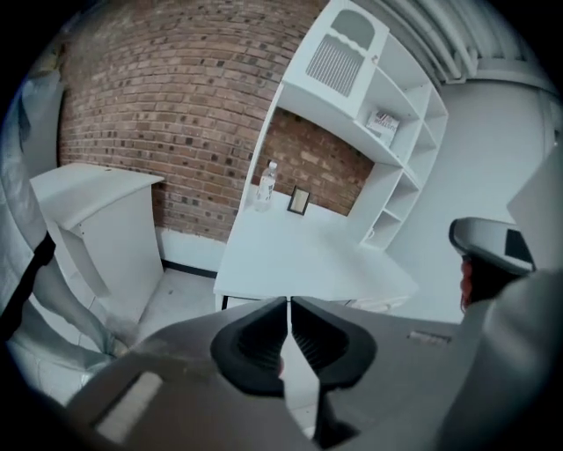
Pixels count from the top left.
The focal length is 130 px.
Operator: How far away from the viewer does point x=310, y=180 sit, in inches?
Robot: 31.3 inches.
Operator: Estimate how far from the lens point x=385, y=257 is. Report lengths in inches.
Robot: 28.8 inches.
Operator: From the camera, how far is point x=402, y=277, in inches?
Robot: 23.1 inches.
